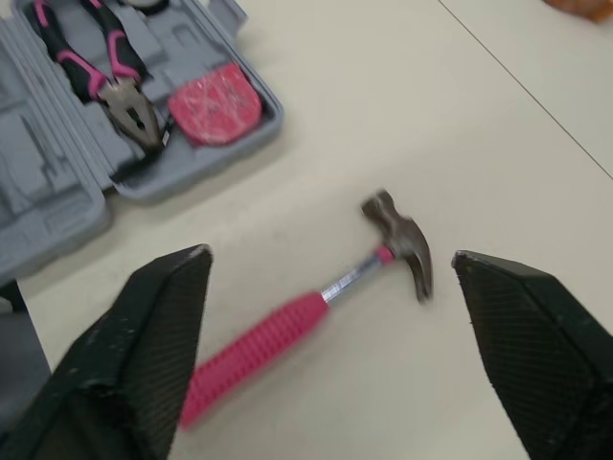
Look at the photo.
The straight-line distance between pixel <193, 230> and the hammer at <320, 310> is 9 cm.
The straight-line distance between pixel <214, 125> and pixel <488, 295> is 20 cm.
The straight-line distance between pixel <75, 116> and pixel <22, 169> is 5 cm.
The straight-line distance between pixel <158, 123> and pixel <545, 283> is 24 cm.
